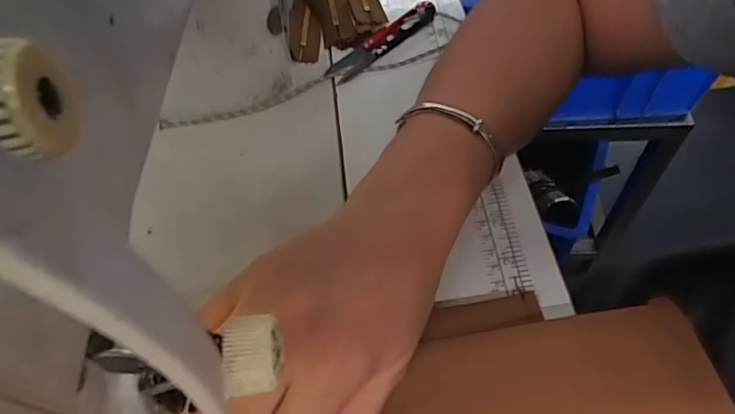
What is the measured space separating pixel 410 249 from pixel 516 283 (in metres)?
0.08

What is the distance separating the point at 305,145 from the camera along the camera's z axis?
0.32 metres

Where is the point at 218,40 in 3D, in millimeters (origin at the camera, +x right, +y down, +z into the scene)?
(-91, -102, 319)

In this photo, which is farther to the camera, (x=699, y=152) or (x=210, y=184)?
(x=699, y=152)

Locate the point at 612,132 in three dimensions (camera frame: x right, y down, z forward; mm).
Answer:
(340, -104, 699)

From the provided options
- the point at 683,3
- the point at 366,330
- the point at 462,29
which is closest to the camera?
the point at 366,330

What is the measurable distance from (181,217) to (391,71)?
7.11 inches

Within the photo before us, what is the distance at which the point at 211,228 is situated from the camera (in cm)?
31.5

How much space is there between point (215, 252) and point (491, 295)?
16.2cm

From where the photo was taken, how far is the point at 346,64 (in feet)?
1.26

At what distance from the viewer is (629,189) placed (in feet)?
2.73

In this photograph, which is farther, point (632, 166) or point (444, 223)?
point (632, 166)

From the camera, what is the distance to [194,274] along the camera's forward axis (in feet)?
0.97

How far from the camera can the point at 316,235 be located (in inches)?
9.02

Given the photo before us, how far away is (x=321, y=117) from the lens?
1.133ft

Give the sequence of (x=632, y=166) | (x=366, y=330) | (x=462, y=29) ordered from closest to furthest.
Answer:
(x=366, y=330), (x=462, y=29), (x=632, y=166)

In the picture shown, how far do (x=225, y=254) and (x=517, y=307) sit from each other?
170 millimetres

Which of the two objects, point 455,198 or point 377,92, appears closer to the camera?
point 455,198

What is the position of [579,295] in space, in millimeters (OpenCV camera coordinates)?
(177, 74, 419)

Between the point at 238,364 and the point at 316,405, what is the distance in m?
0.08

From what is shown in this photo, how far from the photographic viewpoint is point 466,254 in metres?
0.29

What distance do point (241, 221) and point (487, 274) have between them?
0.15 m

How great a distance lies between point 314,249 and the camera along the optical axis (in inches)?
8.76
